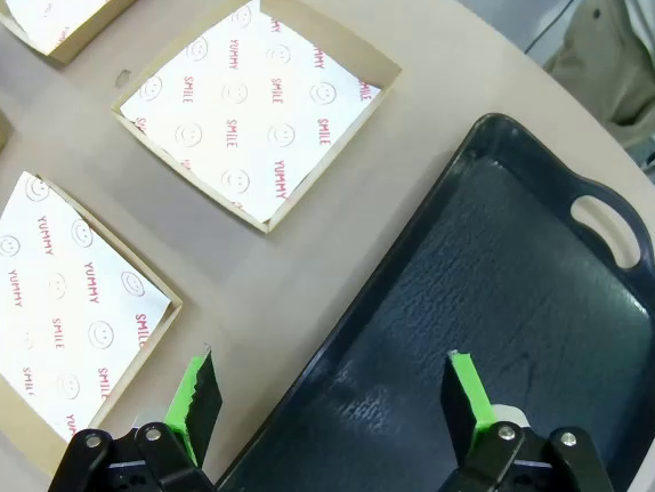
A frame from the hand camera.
Is the spot at pixel (498, 204) in front of the spot at pixel (147, 369), as seen from the camera?
A: No
B: Yes
A: No
Is the spot at pixel (555, 443) in front of the spot at pixel (86, 1), as seen from the camera?
A: Yes
B: No
A: Yes
Estimate depth: the spot at pixel (164, 88).
A: 10.1 inches
B: 18.3 inches
A: 10.1 inches
The spot at pixel (164, 88) and the spot at pixel (498, 204): distance?
A: 16.9 inches
B: 9.7 inches
C: 5.6 inches
B: 9.7 inches
Now find how far the spot at pixel (86, 1) is from the spot at pixel (27, 26).
A: 4.6 inches
B: 2.3 inches
C: 1.1 inches
B: 2.3 inches
How far off is the spot at pixel (494, 352) from whoever took this picture?
A: 2.7 inches
B: 10.1 inches
C: 5.2 inches
B: 10.1 inches
How far does the spot at pixel (27, 26) lie from the point of view of this shot?
A: 4.8 inches
B: 2.3 inches
C: 9.9 inches
C: 9.9 inches
